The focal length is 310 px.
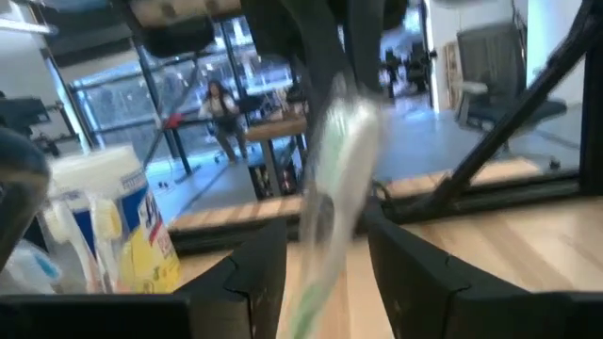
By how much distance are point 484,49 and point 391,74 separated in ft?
2.45

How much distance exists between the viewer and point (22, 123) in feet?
10.26

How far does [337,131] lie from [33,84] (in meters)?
5.51

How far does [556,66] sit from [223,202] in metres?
2.92

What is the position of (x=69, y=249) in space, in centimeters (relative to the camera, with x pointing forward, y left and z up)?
(25.0, 19.4, -6.4)

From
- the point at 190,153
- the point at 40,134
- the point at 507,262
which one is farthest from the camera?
the point at 190,153

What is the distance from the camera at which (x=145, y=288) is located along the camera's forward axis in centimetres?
38.2

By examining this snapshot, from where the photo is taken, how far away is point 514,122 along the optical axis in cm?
39.9

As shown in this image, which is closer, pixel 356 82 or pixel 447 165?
pixel 356 82

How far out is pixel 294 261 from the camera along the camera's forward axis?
43.6 cm

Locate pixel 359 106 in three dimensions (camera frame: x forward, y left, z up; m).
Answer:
(0.093, -0.017, 0.020)

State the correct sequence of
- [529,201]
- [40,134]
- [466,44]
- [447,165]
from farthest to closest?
[40,134], [447,165], [466,44], [529,201]

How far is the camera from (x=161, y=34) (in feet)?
0.48

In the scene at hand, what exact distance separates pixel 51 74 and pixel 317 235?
5.67 meters

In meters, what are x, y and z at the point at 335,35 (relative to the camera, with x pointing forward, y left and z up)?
(0.101, -0.011, 0.046)

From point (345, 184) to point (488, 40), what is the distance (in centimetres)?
280.6

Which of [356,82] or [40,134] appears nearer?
[356,82]

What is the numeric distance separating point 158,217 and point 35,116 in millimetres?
3951

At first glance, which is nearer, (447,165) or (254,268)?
(254,268)

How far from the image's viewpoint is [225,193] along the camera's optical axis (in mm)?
3254

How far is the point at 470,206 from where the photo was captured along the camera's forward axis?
44.9 cm

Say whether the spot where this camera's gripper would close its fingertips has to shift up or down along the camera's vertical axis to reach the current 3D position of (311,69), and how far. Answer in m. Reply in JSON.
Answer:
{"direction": "up", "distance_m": 0.056}

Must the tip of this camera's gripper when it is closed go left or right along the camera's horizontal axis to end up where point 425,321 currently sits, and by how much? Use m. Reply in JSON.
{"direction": "right", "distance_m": 0.018}

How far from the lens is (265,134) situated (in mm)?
1699

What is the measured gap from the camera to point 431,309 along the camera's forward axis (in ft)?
0.22

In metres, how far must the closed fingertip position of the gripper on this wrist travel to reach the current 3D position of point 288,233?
0.39

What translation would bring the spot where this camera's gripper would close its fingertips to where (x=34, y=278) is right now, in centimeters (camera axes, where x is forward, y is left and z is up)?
(7.2, 17.2, -4.5)
